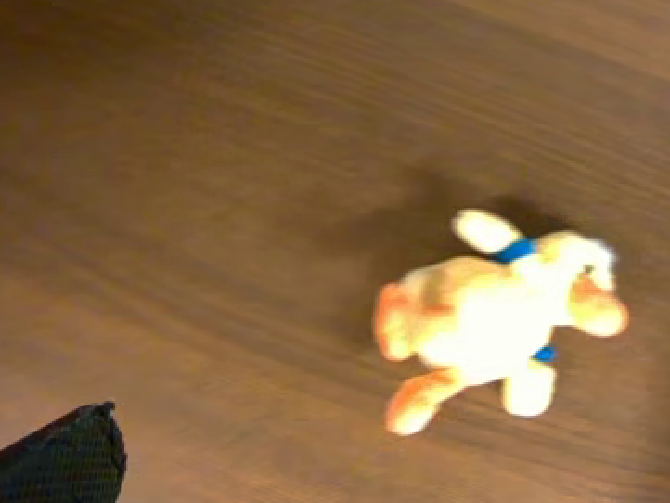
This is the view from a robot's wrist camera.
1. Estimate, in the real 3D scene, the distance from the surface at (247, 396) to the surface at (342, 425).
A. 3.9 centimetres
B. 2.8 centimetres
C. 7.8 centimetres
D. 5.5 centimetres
D. 5.5 centimetres
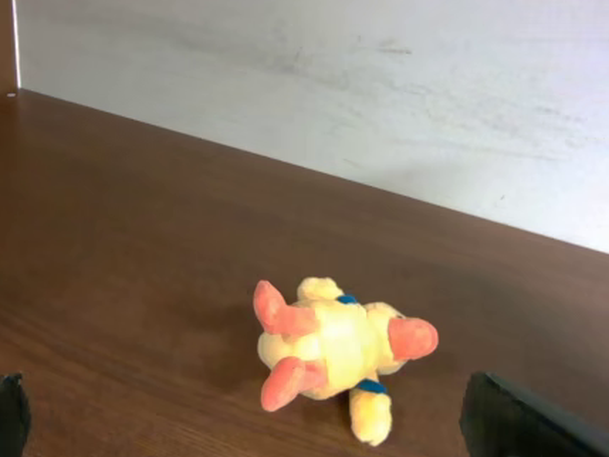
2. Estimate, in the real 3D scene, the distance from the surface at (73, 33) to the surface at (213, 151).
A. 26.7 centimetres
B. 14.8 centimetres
A. 26.7 centimetres
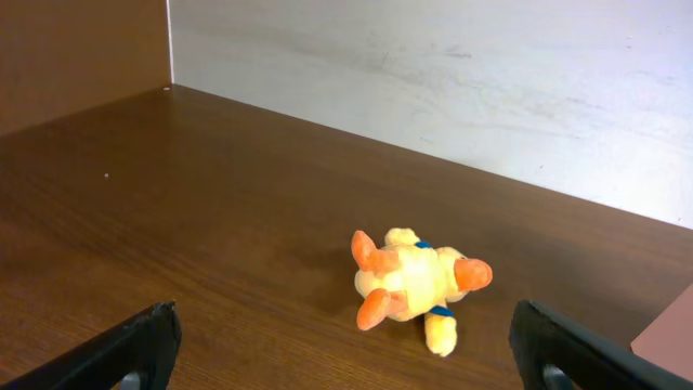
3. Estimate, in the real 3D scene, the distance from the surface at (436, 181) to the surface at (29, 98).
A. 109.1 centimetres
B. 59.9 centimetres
B. 59.9 centimetres
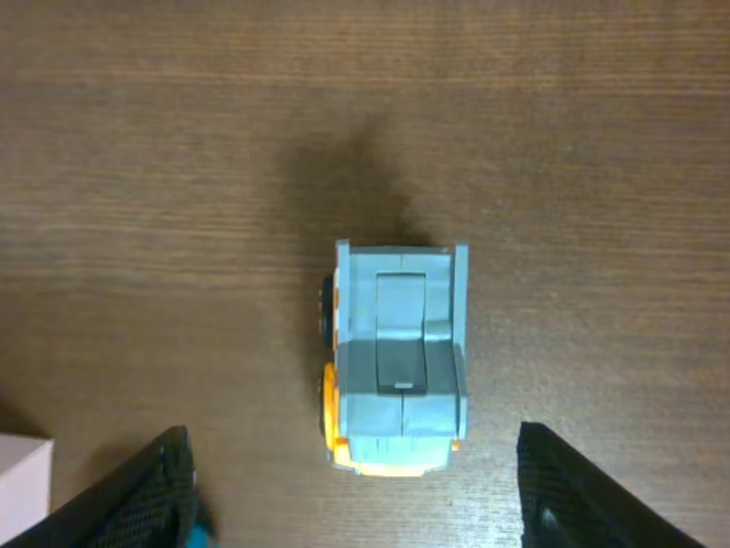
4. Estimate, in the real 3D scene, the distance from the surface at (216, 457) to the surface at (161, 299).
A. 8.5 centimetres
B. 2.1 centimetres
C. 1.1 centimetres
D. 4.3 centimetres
A. 8.5 centimetres
